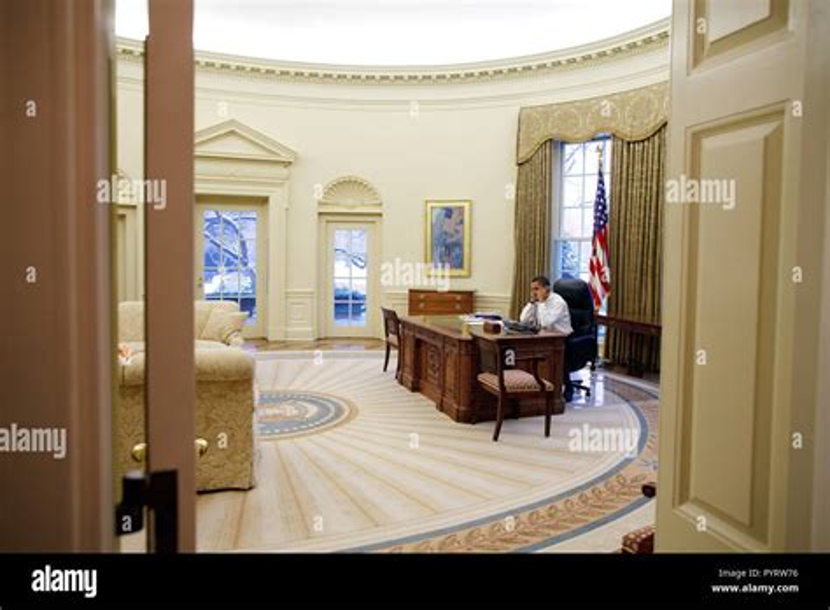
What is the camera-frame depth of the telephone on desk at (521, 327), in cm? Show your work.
Opposite edges: (504, 324), (539, 330)
Physical size parallel to the image plane ≈ 34.5 cm
Size in pixels = √((539 − 504)² + (330 − 324)²) = 36 px
Focal length ≈ 560 px
Depth = focal length × physical size ÷ size in pixels = 560 × 34.5 ÷ 36 = 536.7 cm
